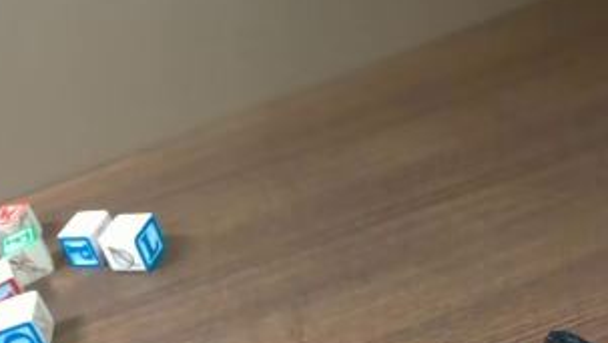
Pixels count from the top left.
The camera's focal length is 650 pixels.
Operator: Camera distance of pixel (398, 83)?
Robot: 604 mm, roughly.
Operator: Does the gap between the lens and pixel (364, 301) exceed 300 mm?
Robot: Yes.
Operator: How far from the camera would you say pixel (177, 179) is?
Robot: It's about 557 mm away.
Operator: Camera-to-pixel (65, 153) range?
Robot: Close to 610 mm.
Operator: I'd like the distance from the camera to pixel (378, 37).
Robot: 653 mm from the camera.
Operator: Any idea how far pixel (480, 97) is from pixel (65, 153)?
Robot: roughly 380 mm
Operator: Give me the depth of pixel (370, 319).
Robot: About 365 mm from the camera.
